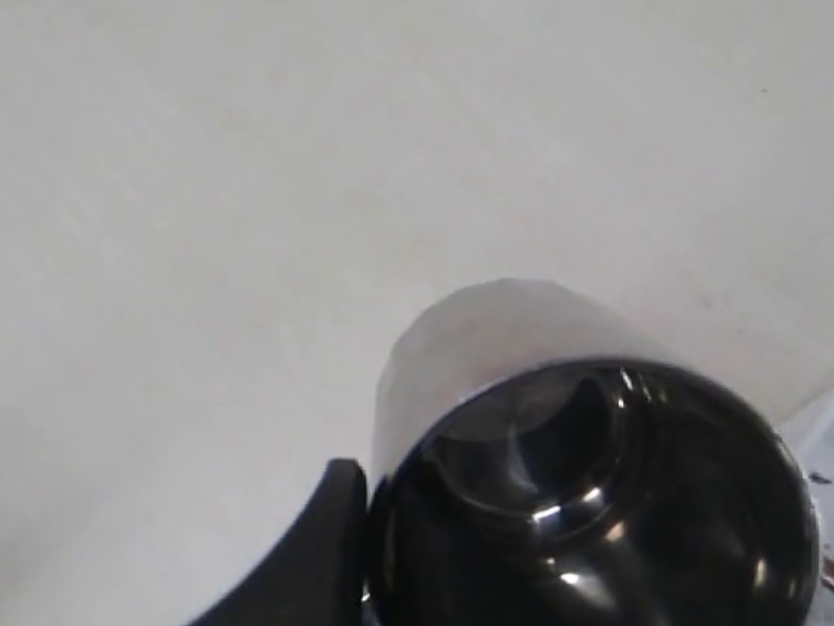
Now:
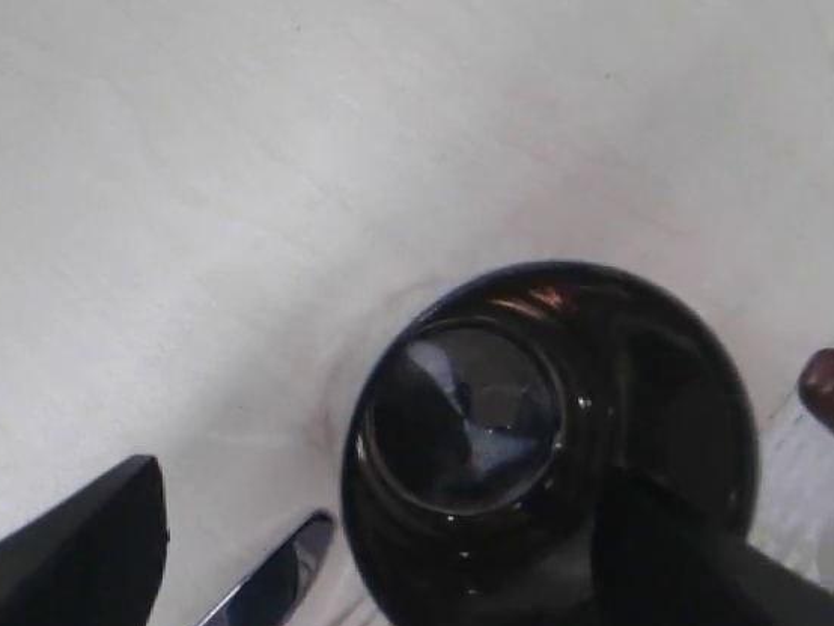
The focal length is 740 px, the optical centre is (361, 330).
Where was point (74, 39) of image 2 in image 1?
[269, 289]
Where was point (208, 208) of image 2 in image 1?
[333, 376]
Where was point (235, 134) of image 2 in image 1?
[350, 336]
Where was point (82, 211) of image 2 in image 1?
[265, 377]
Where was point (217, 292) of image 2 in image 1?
[335, 423]
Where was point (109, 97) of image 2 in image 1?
[284, 318]
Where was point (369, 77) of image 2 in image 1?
[426, 305]
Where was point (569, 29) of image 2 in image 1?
[542, 278]
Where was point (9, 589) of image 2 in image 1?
on the gripper
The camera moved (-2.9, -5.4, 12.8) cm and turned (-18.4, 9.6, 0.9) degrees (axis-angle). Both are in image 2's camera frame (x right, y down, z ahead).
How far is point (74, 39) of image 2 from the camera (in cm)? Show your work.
Match in image 1: (269, 289)
Lens distortion: small
With the camera's turn undone = (269, 289) rotated by (18.4, -9.6, -0.9) degrees = (123, 33)
Shift in x = 123 - 74 = 49 px
Pixels from centre = 123 - 361 = -238 px
Depth = (focal length * move right - pixels from centre * move ahead) / shift = (740 * (-2.9) - (-238) * 12.8) / 49 = (-2146 - (-3046.4)) / 49 = 900.4 / 49 = 18.4 cm
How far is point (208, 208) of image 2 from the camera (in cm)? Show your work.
Match in image 1: (333, 376)
Lens distortion: small
With the camera's turn undone = (333, 376) rotated by (18.4, -9.6, -0.9) degrees = (202, 133)
Shift in y = 133 - 208 = -75 px
Pixels from centre = 133 - 330 = -197 px
Depth = (focal length * move down - pixels from centre * move ahead) / shift = (740 * (-5.4) - (-197) * 12.8) / (-75) = (-3996 - (-2521.6)) / (-75) = -1474.4 / (-75) = 19.7 cm
